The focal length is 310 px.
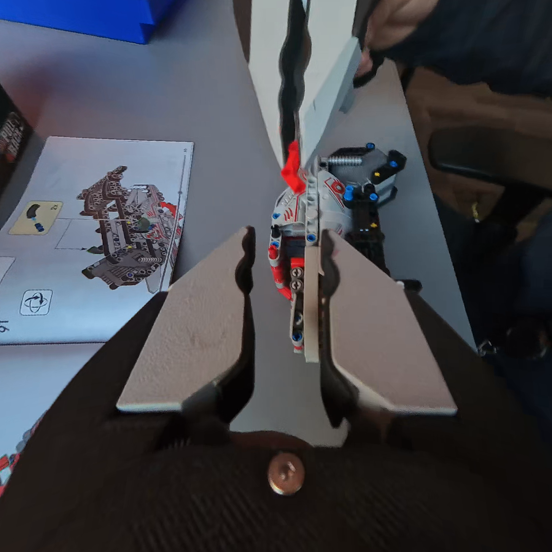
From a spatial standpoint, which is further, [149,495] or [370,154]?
[370,154]

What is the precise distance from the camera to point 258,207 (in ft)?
0.872

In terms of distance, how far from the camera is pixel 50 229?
23.7 centimetres

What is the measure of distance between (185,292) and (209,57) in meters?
0.374

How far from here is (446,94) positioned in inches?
59.21

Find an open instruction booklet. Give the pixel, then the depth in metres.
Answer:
(82, 238), 0.234 metres

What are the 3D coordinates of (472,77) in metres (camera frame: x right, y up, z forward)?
(0.188, 0.191, 0.274)

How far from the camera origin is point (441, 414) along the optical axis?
62 mm

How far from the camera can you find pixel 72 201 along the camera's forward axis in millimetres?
253

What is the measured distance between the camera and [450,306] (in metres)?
0.238

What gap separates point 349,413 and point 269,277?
169 millimetres

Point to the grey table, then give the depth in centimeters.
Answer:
(161, 84), 32.6 centimeters

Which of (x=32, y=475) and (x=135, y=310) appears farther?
(x=135, y=310)

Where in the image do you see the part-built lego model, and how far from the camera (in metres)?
[319,206], 0.193 metres

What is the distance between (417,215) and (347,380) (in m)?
0.250

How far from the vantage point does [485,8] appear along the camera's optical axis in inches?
8.46

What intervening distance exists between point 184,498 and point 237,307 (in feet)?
0.153

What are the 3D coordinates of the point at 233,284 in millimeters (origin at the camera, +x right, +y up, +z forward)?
(-13, -2, 97)

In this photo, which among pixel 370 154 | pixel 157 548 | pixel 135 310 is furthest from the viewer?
pixel 370 154

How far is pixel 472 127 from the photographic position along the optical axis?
390mm
